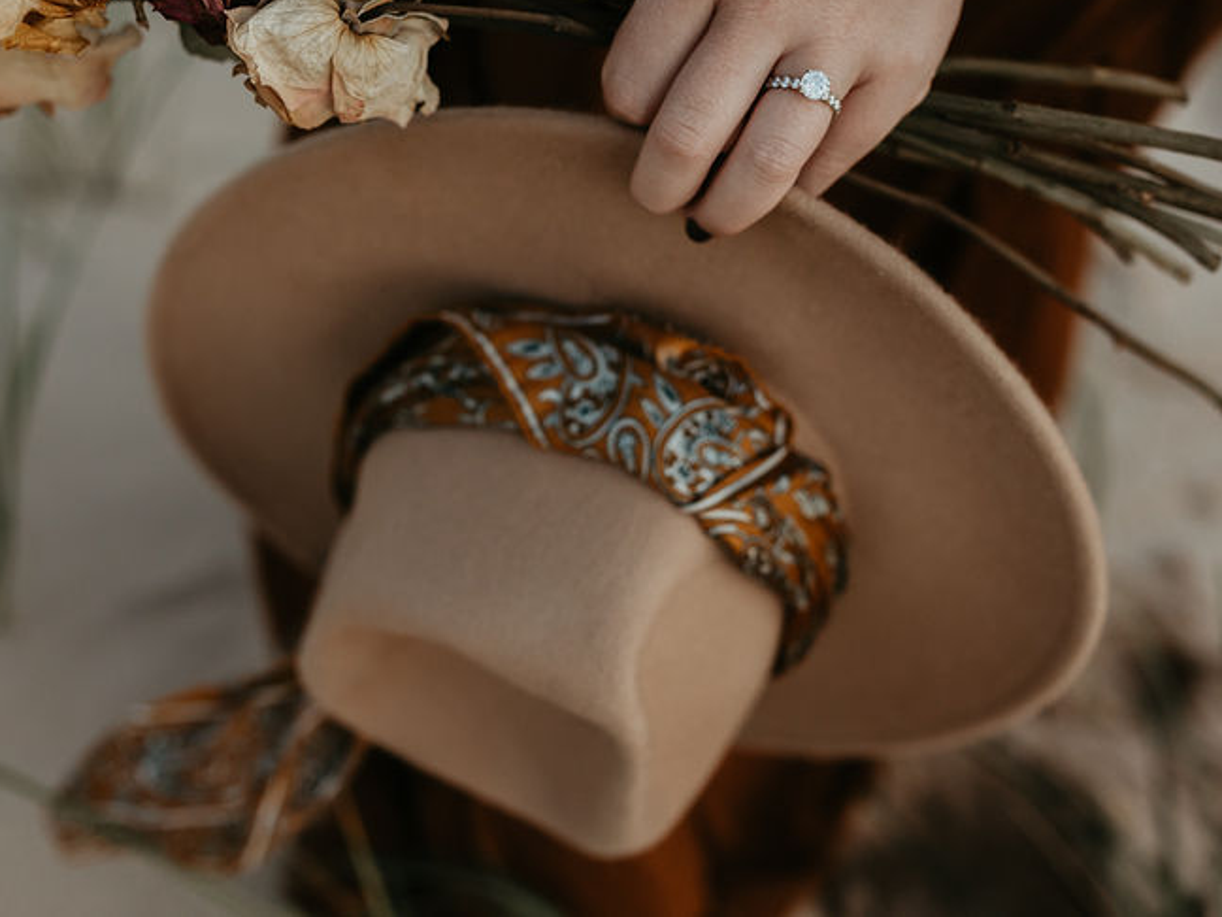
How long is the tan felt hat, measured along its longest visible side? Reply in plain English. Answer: Maybe 0.353 metres.
